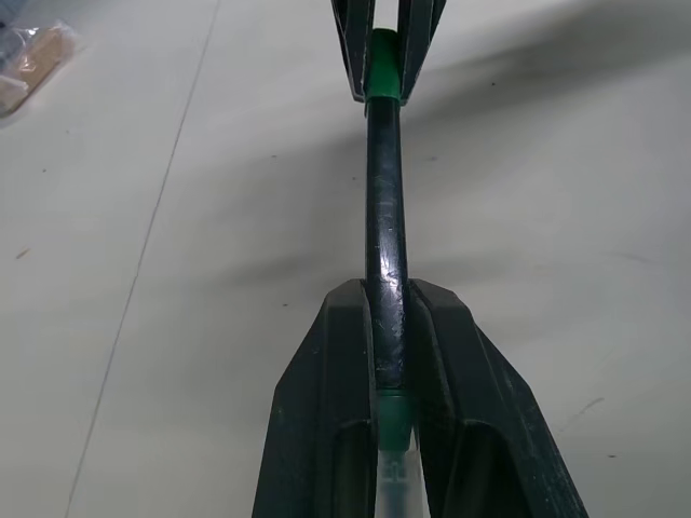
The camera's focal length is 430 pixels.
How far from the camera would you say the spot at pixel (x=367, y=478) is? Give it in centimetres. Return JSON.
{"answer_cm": 6.3}
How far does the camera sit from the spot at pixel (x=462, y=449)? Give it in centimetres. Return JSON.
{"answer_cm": 6.0}
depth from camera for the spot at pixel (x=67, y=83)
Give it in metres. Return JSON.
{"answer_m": 0.457}
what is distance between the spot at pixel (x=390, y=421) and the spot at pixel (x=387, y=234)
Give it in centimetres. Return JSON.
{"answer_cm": 4.1}
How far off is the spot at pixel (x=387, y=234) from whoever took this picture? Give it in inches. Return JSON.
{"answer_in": 3.9}
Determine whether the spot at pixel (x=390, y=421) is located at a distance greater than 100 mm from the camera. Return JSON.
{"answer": false}
